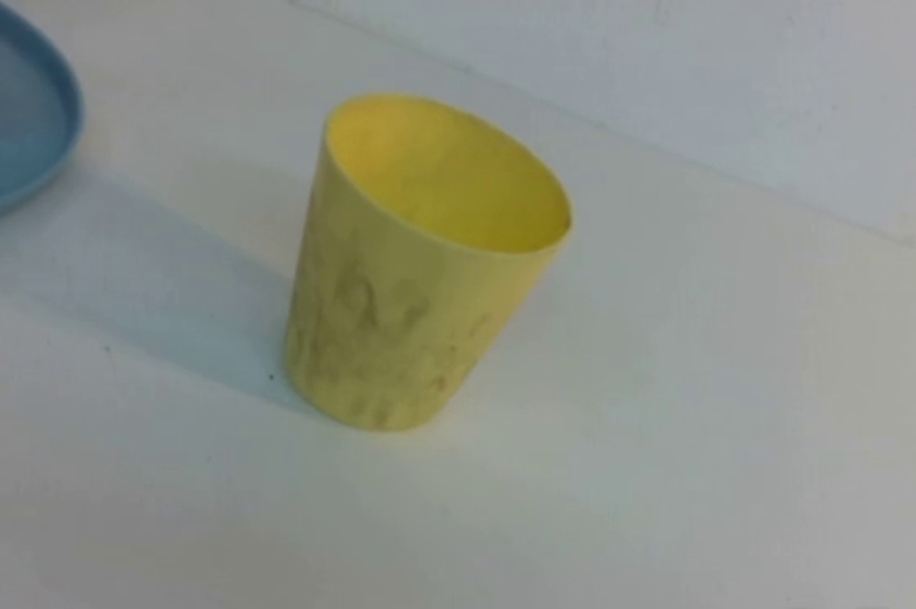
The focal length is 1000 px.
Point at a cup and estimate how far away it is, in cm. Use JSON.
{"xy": [413, 265], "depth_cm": 27.1}
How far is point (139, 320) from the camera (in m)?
0.327
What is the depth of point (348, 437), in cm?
32.6
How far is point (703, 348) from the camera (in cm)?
44.8
